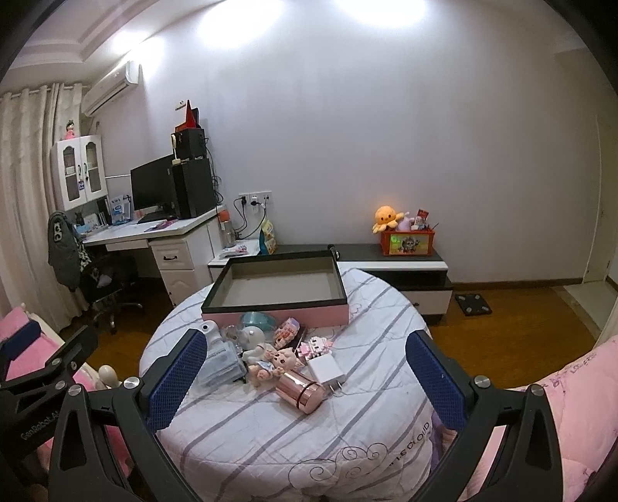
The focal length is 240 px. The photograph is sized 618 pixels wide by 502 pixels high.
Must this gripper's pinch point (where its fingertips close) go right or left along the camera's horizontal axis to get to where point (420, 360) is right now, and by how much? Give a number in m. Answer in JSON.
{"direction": "right", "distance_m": 0.050}

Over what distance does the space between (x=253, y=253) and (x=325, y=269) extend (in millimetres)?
918

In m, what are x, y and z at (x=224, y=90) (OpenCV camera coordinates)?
(-0.559, -1.212, 1.267)

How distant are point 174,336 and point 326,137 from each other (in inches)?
54.57

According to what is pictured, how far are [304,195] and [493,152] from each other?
144.1cm

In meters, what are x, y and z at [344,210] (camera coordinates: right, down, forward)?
(0.269, -0.364, 1.552)

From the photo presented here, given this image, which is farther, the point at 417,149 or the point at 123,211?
the point at 123,211

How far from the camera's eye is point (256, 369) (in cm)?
31.5

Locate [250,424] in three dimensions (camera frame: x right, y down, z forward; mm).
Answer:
(-72, 213, 261)

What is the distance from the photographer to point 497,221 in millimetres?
1357

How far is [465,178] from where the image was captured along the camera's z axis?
1.287 metres

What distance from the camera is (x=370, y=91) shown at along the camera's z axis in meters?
1.159

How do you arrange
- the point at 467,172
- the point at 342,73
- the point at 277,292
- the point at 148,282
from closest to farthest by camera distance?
1. the point at 277,292
2. the point at 342,73
3. the point at 467,172
4. the point at 148,282

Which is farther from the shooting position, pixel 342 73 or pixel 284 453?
pixel 342 73

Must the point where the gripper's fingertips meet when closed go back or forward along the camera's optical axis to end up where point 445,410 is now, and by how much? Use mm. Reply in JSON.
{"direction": "back", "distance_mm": 65}

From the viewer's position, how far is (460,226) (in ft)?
4.730

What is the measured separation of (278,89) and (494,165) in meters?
1.581

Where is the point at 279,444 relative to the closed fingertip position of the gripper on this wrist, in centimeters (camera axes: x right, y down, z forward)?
(-3.1, 18.4, 10.2)

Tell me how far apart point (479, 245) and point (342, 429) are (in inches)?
71.68

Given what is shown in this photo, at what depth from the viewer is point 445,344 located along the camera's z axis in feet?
3.703

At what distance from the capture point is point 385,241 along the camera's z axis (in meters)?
1.378

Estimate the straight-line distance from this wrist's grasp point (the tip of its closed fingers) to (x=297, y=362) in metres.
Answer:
0.233

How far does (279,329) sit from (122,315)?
213.0 centimetres

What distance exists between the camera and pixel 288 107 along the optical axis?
1289 mm

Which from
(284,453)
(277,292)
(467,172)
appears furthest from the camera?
(467,172)

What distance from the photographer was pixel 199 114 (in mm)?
1359

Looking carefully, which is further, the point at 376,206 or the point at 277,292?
the point at 376,206
